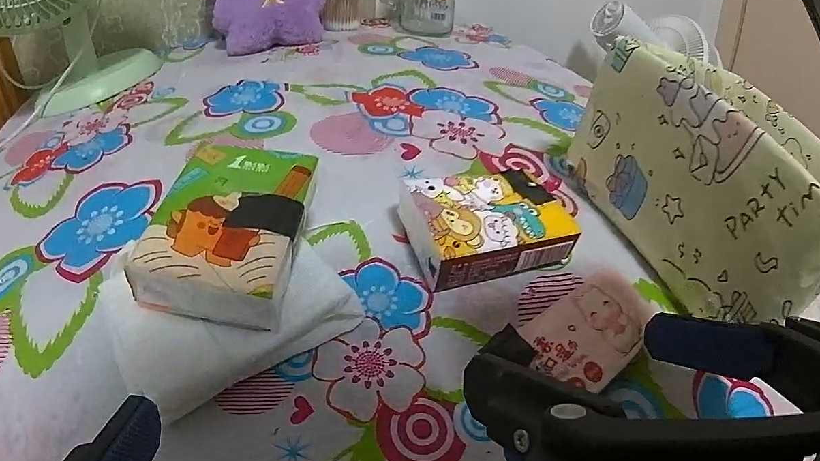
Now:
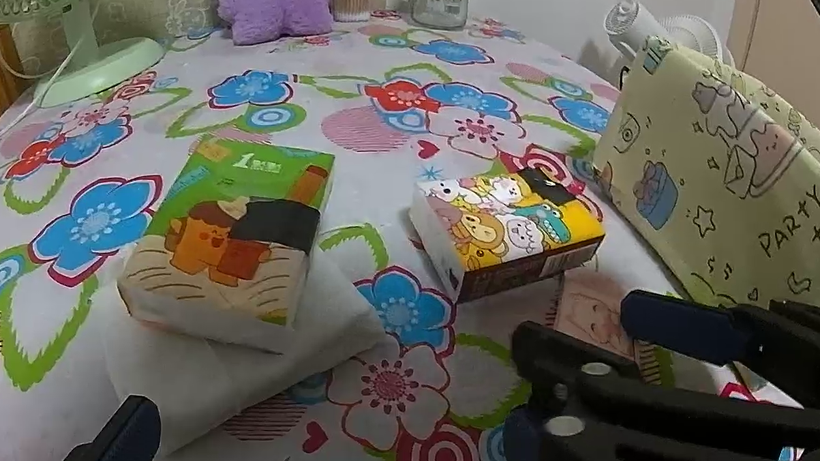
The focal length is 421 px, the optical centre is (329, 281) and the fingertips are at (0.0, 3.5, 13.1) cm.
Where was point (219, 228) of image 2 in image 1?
[215, 218]
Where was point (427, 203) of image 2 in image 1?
[411, 200]
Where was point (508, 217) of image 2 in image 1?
[486, 213]
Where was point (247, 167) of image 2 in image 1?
[239, 167]
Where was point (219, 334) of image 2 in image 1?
[213, 313]
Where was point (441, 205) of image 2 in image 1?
[424, 201]
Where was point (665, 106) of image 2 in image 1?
[633, 102]
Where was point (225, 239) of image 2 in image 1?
[219, 228]
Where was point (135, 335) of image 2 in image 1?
[139, 318]
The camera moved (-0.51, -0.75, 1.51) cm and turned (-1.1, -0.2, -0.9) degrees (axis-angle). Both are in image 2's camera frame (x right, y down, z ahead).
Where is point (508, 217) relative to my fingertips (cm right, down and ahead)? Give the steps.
Match in image 1: (486, 213)
Lens distortion: too large to triangulate
Depth ≈ 15.7 cm
Right of the camera ≈ 7.2 cm
Down from the camera ≈ -2.6 cm
From the fingertips = (right, down, depth) − fingertips = (7.2, -2.6, 15.7) − (0.0, 3.5, 13.1) = (7.2, -6.1, 2.6) cm
Would closing now pinch that exact spot? no
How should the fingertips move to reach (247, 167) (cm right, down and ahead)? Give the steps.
Match in image 1: (239, 167)
Lens distortion: small
With the camera's turn undone = (239, 167) rotated by (1.1, 0.2, 0.9) degrees = (242, 157)
Disparity in y = 157 − 167 = -10 px
Pixels from centre = 157 − 281 = -124 px
Depth = (focal length × move down − pixels from centre × move ahead) / disparity = (421 × (-0.75) − (-124) × 1.51) / (-10) = (-315.75 − (-187.24)) / (-10) = -128.51 / (-10) = 12.9 cm
Right of the camera = (x − centre x) × depth / focal length = (247 − 329) × 12.9 / 421 = -2.5 cm
Down from the camera = (y − centre y) × depth / focal length = (167 − 281) × 12.9 / 421 = -3.5 cm
From the fingertips = (right, down, depth) − fingertips = (-2.5, -3.5, 12.9) − (0.0, 3.5, 13.1) = (-2.5, -7.0, -0.2) cm
Would closing now pinch that exact spot? no
